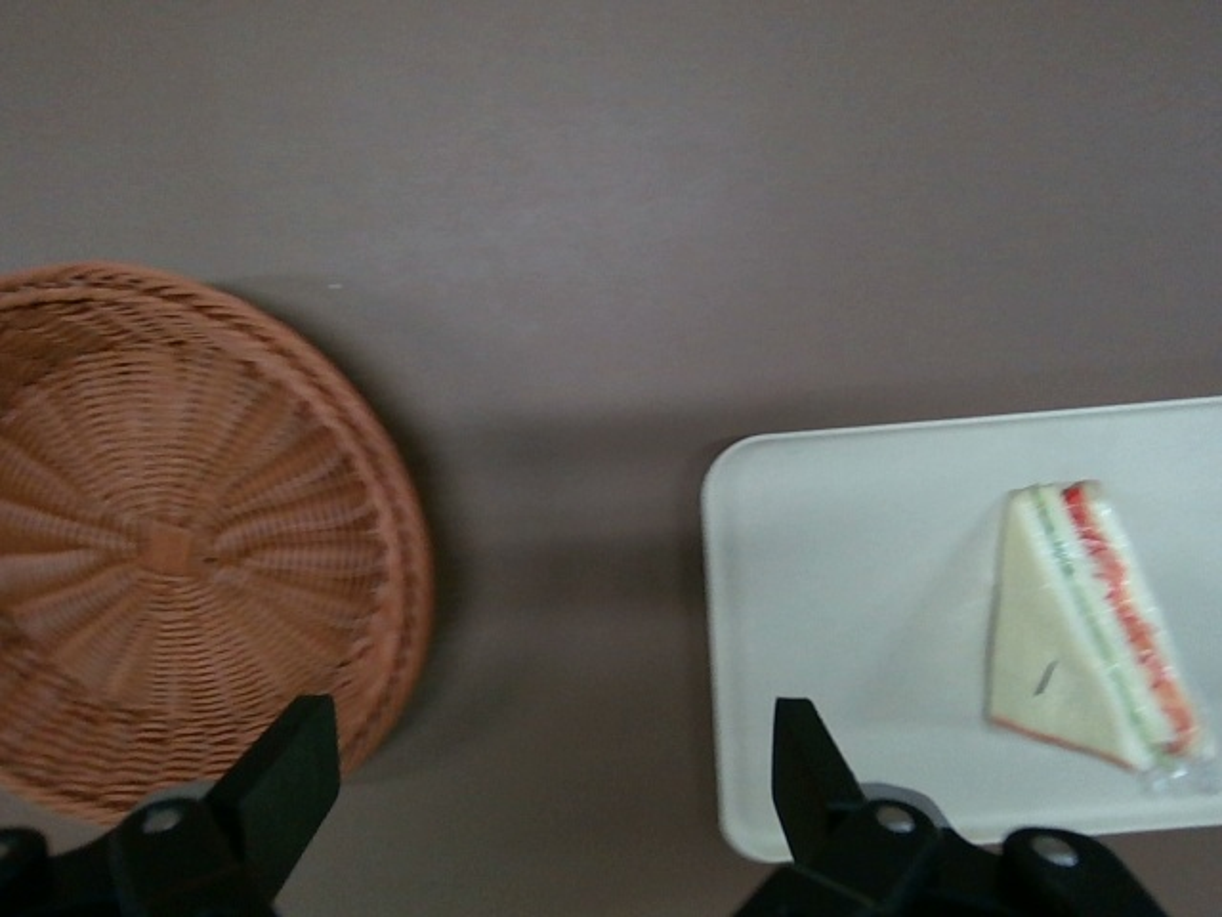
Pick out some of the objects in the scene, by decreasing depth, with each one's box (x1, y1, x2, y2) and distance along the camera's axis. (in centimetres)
1. white plastic tray: [703, 397, 1222, 862]; 41.8 cm
2. brown wicker basket: [0, 264, 432, 823]; 39.4 cm

